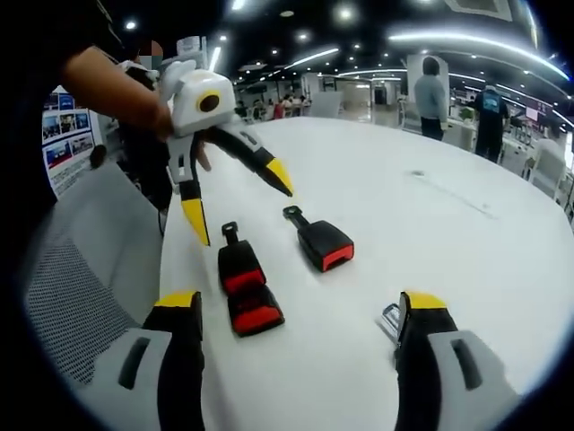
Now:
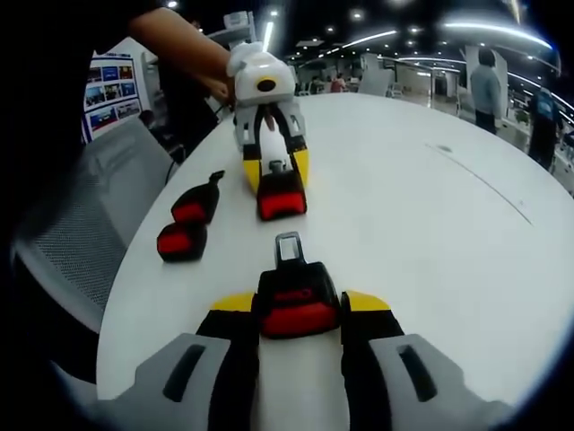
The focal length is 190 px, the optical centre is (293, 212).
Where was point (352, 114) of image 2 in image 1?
[320, 143]
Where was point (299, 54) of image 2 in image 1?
[241, 79]
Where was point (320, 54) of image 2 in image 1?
[262, 77]
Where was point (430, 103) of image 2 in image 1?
[370, 115]
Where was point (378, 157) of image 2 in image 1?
[371, 190]
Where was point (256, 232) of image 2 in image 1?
[318, 279]
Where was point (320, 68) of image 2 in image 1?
[261, 92]
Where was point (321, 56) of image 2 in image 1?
[262, 79]
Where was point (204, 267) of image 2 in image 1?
[287, 326]
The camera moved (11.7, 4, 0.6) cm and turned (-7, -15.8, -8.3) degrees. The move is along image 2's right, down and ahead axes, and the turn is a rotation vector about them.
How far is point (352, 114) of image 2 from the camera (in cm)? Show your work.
Same point in image 1: (320, 143)
Lens distortion: too large to triangulate
Depth by eye ≈ 62.7 cm
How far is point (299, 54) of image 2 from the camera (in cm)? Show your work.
Same point in image 1: (241, 79)
Lens distortion: too large to triangulate
Depth by eye ≈ 437.0 cm
